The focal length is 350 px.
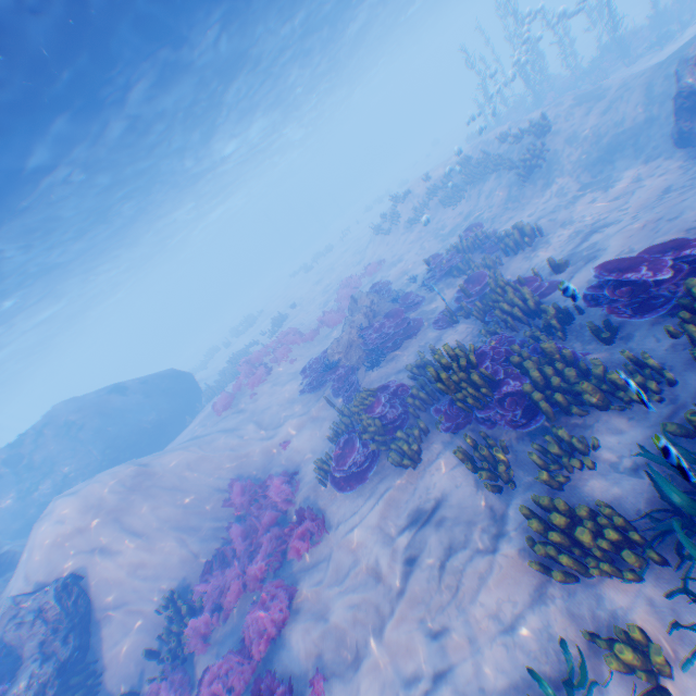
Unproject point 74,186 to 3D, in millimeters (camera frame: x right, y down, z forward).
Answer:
(-12243, -7229, 15578)

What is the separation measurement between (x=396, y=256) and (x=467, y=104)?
60917mm

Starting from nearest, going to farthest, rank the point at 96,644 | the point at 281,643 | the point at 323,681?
the point at 323,681, the point at 281,643, the point at 96,644

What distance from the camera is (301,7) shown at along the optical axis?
1708cm

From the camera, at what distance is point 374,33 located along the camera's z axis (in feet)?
103

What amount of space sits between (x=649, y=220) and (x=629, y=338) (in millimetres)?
4047

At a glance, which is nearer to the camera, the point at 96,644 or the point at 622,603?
the point at 622,603

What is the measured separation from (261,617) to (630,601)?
669 centimetres

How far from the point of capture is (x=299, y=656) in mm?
6676

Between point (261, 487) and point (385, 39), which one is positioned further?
point (385, 39)

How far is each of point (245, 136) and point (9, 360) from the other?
103 feet

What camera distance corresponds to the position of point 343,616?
6746mm

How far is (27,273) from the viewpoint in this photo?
65.1 feet

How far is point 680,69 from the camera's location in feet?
29.9

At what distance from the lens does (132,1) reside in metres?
9.58

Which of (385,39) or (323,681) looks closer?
(323,681)

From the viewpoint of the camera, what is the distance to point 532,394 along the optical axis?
6.24 m

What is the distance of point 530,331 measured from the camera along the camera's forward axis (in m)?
8.04

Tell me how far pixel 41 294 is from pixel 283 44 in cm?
2292

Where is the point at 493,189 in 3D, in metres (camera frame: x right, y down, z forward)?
(7.30, -7.96, 17.50)

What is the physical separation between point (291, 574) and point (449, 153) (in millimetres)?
40926

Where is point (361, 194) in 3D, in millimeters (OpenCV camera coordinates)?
(2688, -30428, 68812)

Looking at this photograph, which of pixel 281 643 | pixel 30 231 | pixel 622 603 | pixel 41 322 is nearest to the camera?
pixel 622 603
